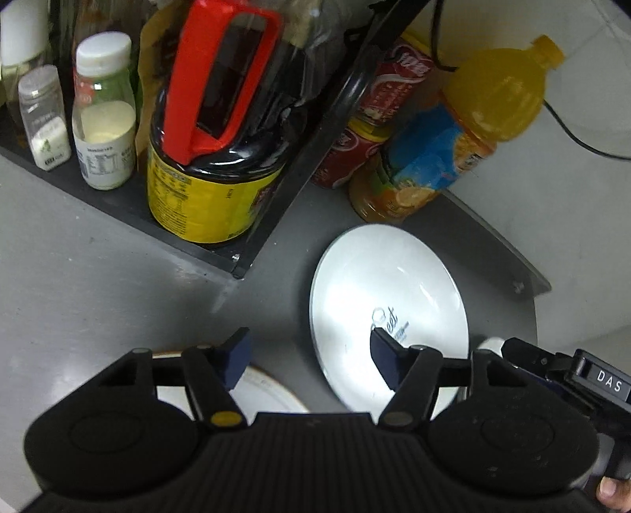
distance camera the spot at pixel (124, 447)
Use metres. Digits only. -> 0.042
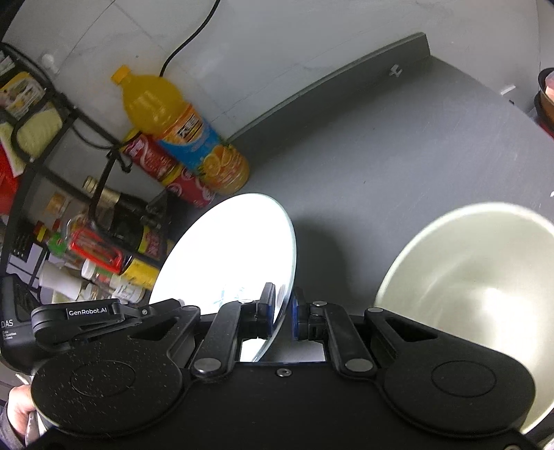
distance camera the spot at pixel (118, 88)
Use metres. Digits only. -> 0.294
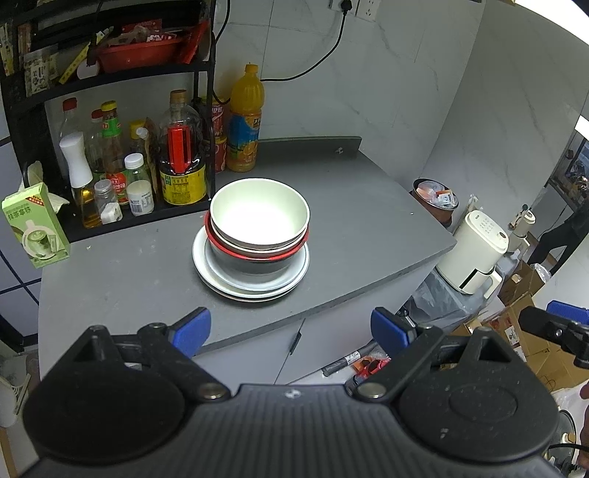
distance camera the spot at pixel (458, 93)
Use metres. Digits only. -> 0.969
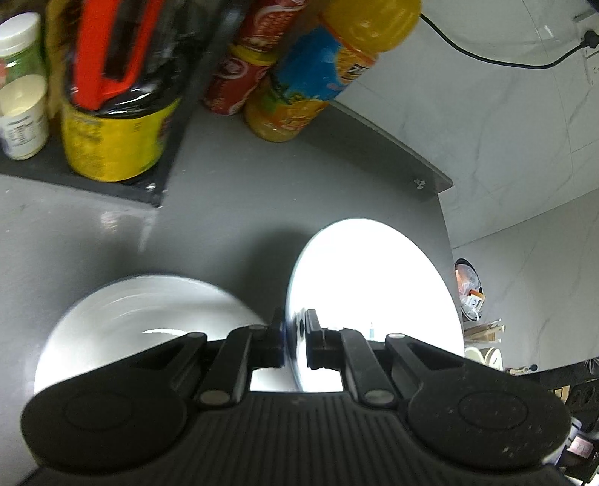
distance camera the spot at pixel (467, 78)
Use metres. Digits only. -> 0.315
